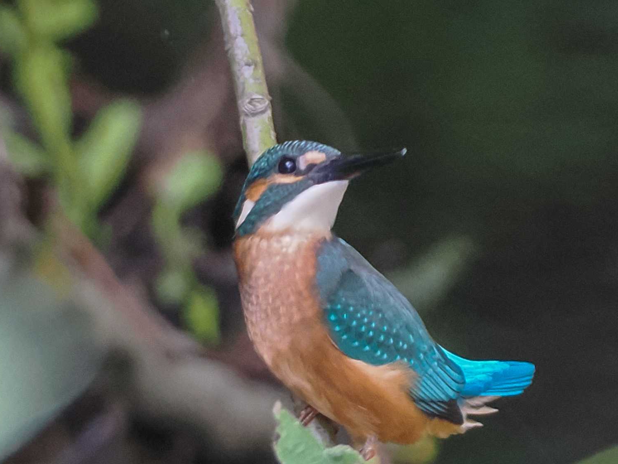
The distance from the camera to the kingfisher near (345, 311) is 0.470 metres.
The distance from the camera to pixel (351, 276) is 0.476 metres.
The distance from the camera to pixel (272, 189) is 0.474 metres.
The distance from the camera to pixel (301, 158) is 0.466 metres.
The distance from the camera to pixel (294, 226) is 0.473 metres.
